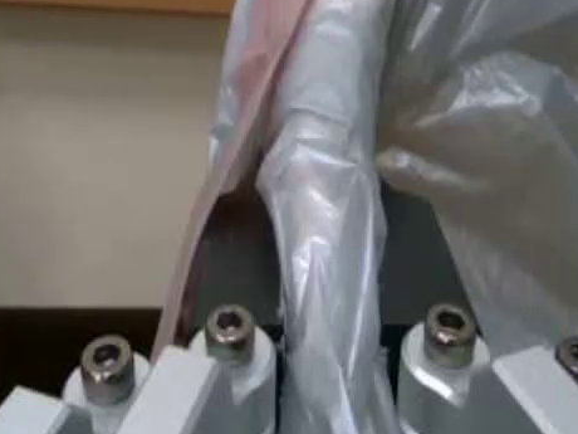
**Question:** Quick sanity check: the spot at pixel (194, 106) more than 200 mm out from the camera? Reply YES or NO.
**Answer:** YES

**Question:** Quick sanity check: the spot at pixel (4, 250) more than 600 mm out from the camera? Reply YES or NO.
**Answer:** NO

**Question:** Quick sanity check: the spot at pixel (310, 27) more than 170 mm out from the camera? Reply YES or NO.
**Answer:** NO

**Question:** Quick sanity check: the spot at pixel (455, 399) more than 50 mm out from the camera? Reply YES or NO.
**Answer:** YES

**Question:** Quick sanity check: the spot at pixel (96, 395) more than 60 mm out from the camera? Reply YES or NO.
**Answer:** YES

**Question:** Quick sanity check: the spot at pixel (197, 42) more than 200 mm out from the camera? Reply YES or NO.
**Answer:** YES

